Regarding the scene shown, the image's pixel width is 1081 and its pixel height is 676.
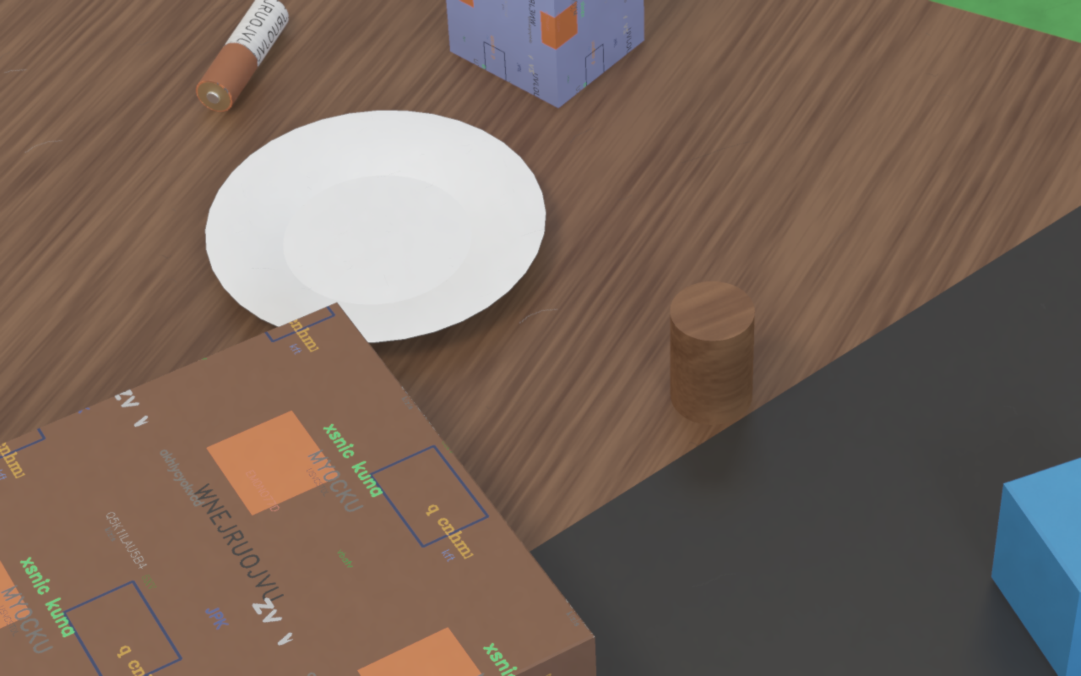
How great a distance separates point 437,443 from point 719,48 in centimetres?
32.3

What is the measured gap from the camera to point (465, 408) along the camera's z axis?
42.63 inches

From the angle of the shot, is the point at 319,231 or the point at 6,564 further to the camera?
the point at 319,231

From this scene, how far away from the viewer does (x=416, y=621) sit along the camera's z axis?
93.7 centimetres

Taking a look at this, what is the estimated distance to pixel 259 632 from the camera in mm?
936

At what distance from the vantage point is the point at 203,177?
118.9 centimetres

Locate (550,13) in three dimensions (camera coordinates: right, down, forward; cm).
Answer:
(0.4, -14.4, 117.6)

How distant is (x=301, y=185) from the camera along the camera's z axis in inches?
46.12

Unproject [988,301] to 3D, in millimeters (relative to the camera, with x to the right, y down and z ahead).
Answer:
(188, -15, 1114)

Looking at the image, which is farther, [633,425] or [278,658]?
[633,425]

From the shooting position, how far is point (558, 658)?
0.927 m

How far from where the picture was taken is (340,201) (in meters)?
1.168

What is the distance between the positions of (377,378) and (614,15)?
0.270 m

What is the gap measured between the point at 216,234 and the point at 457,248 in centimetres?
10.4

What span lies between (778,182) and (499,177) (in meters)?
0.123

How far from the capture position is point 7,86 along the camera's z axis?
1239mm

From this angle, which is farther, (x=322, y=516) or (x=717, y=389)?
(x=717, y=389)
